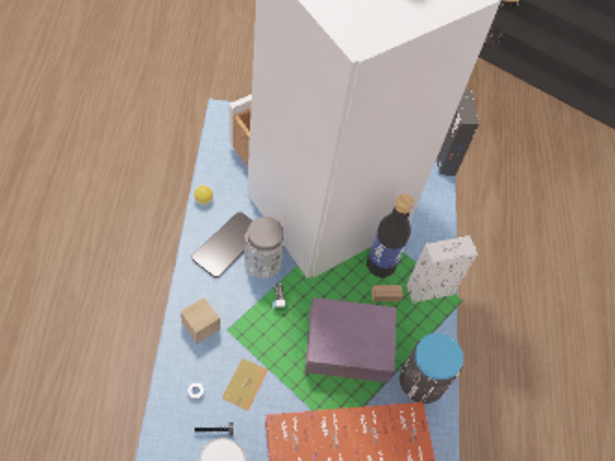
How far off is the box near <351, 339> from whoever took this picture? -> 1.36 m
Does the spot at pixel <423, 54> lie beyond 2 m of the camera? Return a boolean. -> False
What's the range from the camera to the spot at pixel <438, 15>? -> 1.02 m
